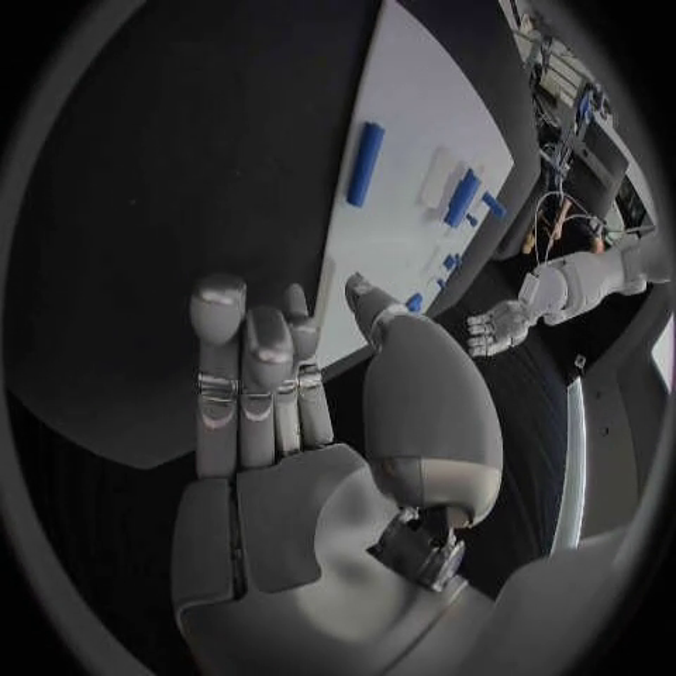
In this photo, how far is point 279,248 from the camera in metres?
0.139

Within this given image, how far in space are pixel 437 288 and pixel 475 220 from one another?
7.54 inches

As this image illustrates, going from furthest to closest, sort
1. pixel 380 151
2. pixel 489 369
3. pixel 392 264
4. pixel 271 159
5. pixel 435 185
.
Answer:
pixel 489 369, pixel 392 264, pixel 435 185, pixel 380 151, pixel 271 159

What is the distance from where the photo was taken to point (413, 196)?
167 mm

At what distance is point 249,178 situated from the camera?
9.2 cm

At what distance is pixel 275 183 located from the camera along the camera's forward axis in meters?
0.103

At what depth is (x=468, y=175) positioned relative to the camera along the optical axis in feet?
0.473

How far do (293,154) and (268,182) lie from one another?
21mm

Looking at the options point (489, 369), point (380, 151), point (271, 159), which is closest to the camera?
point (271, 159)

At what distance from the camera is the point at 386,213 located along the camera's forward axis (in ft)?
0.551

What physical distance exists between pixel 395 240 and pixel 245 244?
0.535 ft

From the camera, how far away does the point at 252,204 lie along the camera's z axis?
0.105 m

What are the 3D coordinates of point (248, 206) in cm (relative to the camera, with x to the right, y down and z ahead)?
(-5.5, -6.8, 10.4)

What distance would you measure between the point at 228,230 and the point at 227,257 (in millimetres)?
17

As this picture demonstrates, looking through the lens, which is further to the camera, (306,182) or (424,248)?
(424,248)

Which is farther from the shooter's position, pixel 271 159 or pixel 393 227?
pixel 393 227

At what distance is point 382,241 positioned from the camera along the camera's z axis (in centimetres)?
19.5

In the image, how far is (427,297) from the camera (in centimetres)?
40.7

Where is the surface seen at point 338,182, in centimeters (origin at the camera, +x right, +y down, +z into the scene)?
(0.4, -9.2, 12.2)

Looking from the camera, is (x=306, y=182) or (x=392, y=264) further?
(x=392, y=264)

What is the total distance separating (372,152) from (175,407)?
0.290 m

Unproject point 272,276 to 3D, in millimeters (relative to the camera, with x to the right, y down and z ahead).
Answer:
(-52, -42, 154)

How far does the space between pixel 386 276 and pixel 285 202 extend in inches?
6.63
